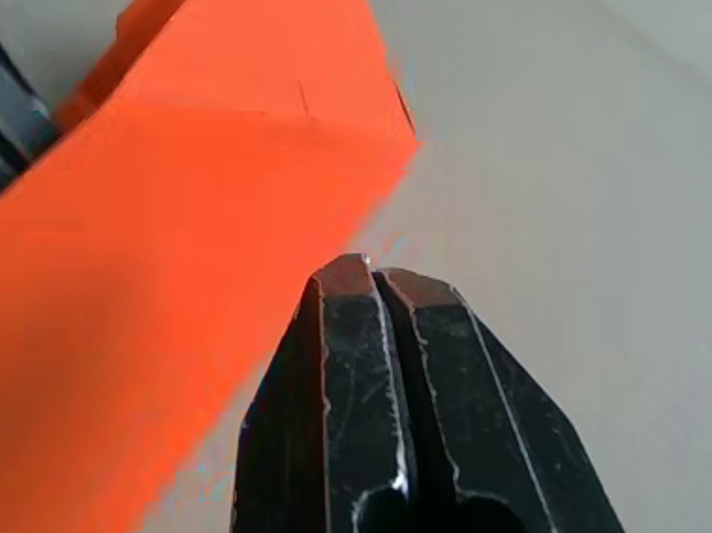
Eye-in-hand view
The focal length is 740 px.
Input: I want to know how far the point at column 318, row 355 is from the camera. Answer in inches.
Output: 2.7
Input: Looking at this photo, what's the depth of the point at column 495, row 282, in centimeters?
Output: 16.3
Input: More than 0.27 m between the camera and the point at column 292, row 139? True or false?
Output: false
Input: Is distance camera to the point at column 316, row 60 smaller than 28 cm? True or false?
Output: true
